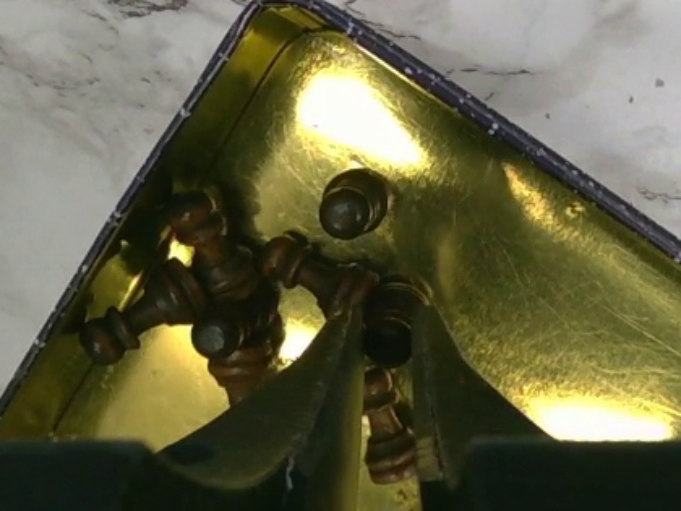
> What is the depth value of the spot at (440,341)?
(A) 7.5 centimetres (B) 18.3 centimetres (C) 11.7 centimetres
(C)
> From the camera's viewpoint, is the spot at (106,115) closer in than the spot at (599,200)?
(A) Yes (B) No
(B)
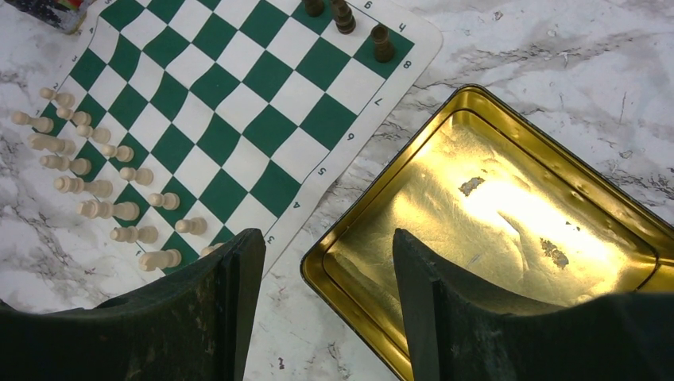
> What is the depth value of the spot at (553,200)?
(A) 24.0 centimetres (B) 52.3 centimetres
(A)
> From the camera's viewpoint, is the spot at (411,305) closer in than the spot at (172,188)?
(A) Yes (B) No
(A)
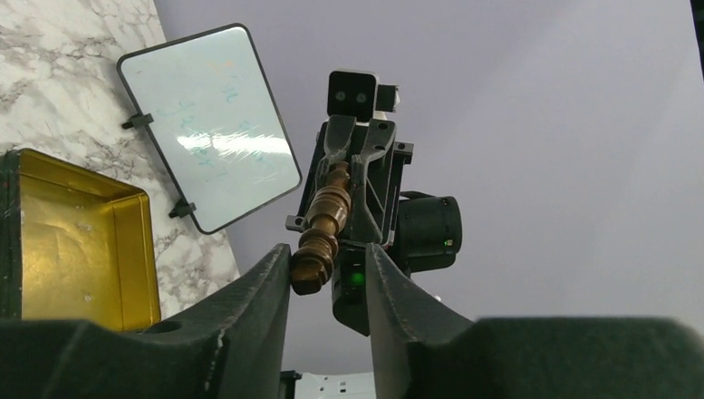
> What is the depth value of the spot at (410,138)?
(A) 26.2 centimetres (B) 138.0 centimetres (C) 79.3 centimetres (D) 45.6 centimetres
(C)
> From the camera's viewpoint, is the spot at (388,262) closer in than the spot at (229,185)?
(A) Yes (B) No
(A)
